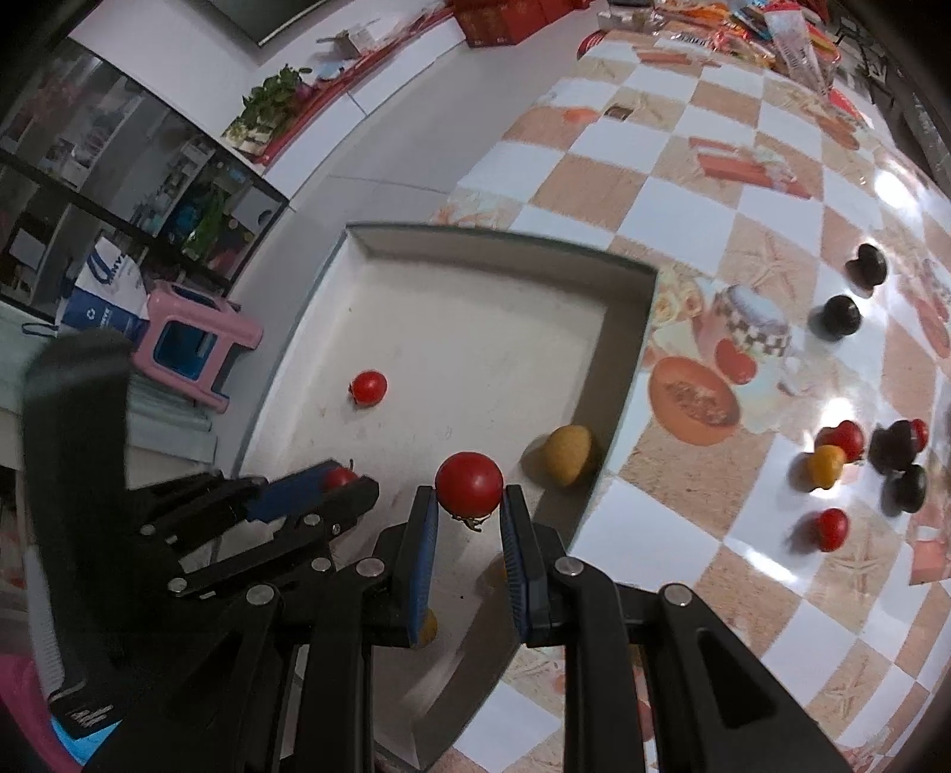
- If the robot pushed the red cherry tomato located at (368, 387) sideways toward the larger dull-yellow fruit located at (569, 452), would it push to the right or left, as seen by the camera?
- Right.
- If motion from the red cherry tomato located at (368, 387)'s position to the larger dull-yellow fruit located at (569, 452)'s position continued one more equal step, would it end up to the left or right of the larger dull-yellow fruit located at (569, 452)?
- Right.
